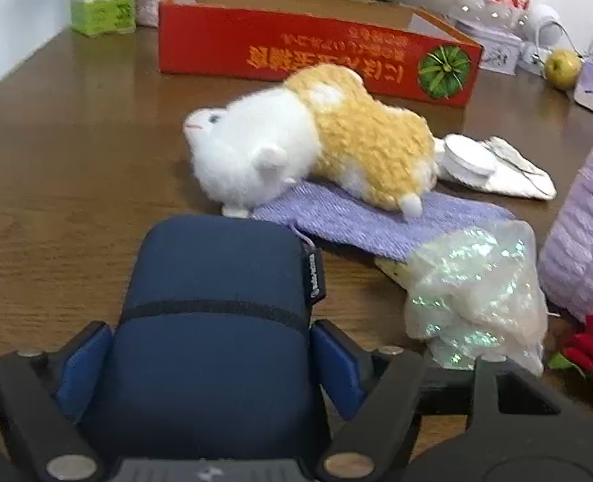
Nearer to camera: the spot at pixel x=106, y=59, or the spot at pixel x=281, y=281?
spot at pixel x=281, y=281
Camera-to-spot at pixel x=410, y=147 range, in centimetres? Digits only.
24.3
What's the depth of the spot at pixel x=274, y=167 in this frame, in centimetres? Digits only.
22.5
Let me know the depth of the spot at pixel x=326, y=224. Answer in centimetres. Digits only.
23.4
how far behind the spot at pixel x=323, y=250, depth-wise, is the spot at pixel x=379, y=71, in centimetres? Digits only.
20.8
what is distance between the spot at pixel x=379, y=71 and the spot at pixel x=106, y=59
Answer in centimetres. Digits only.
28.8
